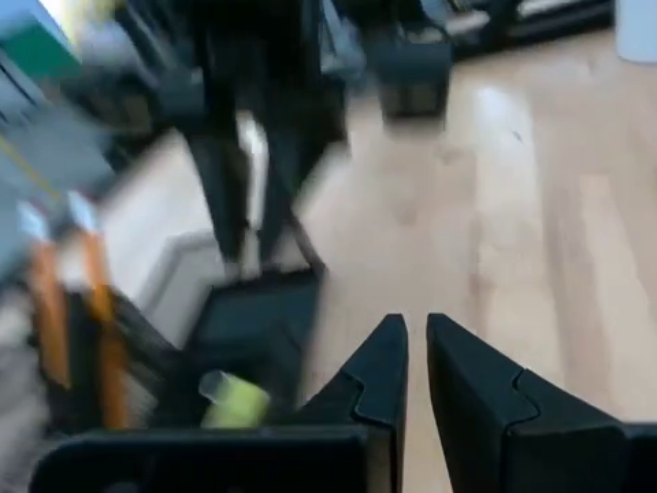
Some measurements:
> The spot at pixel (132, 221) is how far from the spot at pixel (66, 329)? [mm] Roughly is fine.
360
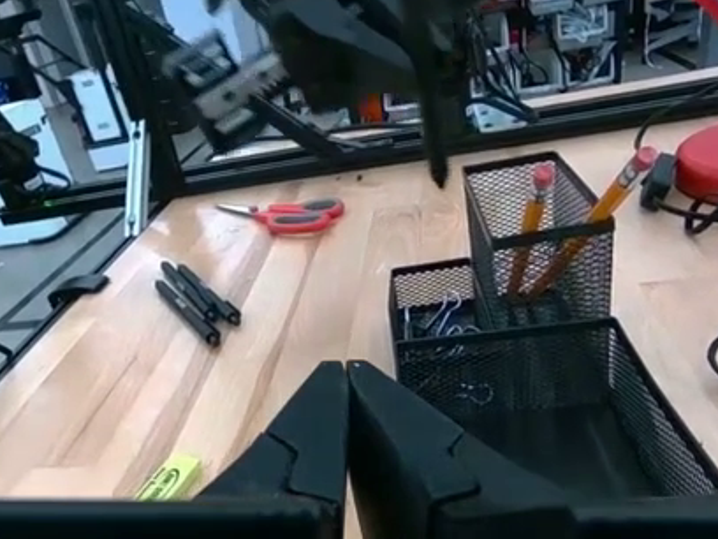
> The spot at pixel (393, 22) is how far from the spot at pixel (477, 198)? [mm] Roughly is fine.
112
